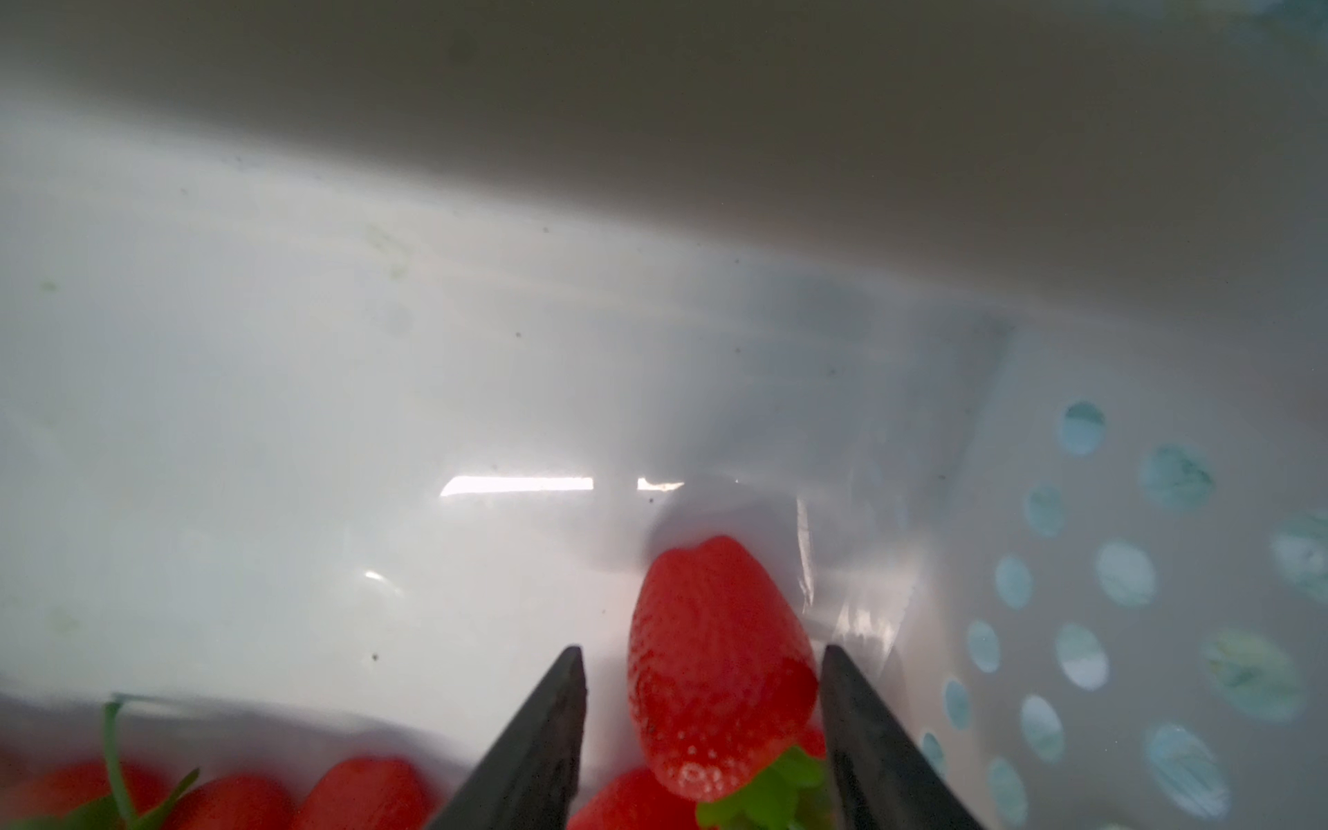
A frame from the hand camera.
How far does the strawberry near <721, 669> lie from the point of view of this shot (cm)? 8.4 centimetres.
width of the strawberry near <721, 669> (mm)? 36 millimetres.
